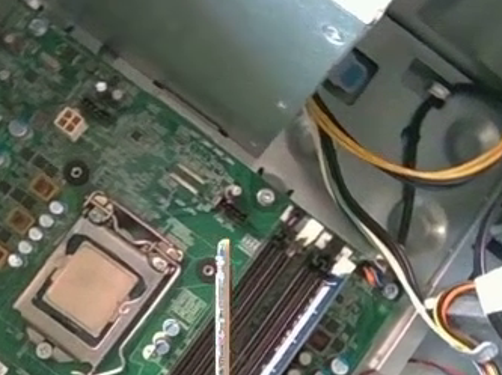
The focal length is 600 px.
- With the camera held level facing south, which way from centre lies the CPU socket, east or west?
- East.
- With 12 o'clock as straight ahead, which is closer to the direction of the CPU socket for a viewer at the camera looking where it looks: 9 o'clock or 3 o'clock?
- 9 o'clock.
